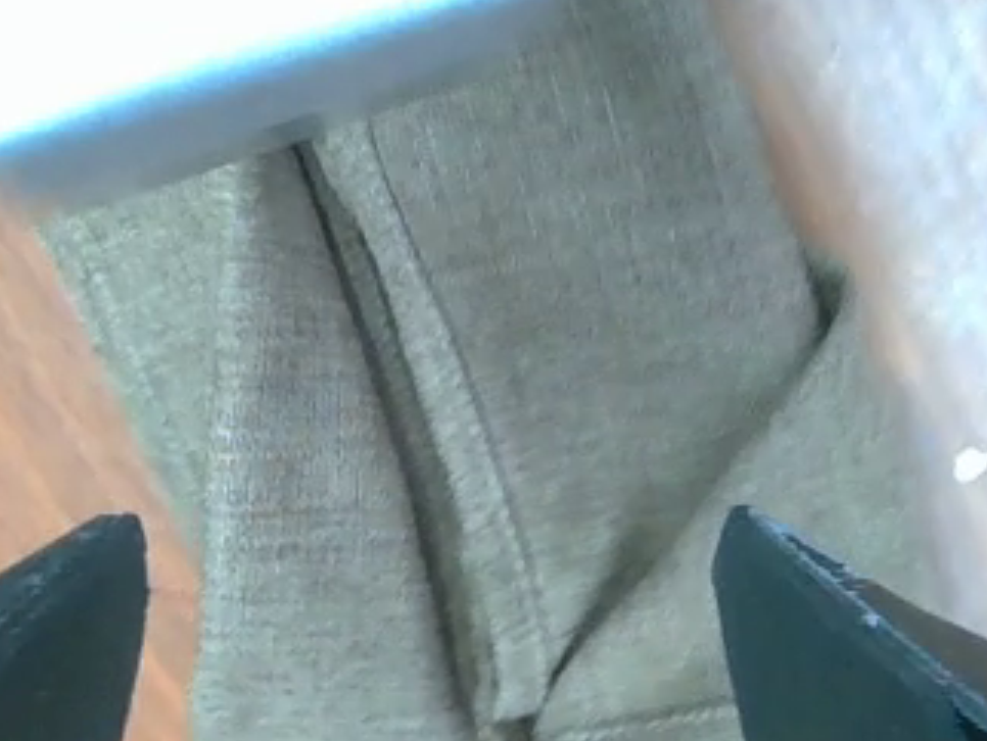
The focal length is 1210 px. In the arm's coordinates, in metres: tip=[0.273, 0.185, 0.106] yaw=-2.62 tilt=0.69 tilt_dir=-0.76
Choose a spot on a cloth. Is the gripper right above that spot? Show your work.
Cloth: at (464, 359)
Where the gripper would land: (538, 387)
Offset right in the picture ≈ -0.015 m
Offset up in the picture ≈ 0.005 m
Picture right, in the arm's axes = (cos(yaw), sin(yaw)) = (cos(-2.62), sin(-2.62)) = (-0.867, -0.498)
Picture up, in the arm's axes = (-sin(yaw), cos(yaw)) = (0.498, -0.867)
Move = offset right × picture right + offset up × picture up = -0.015 × (-0.867, -0.498) + 0.005 × (0.498, -0.867) = (0.015, 0.003) m
New position = tip + move = (0.273, 0.185) + (0.015, 0.003) = (0.288, 0.188) m
Distance to move = √(0.015² + 0.003²) = 0.015 m
Lined up (within 0.02 m)? 0.015 < 0.02, so yes
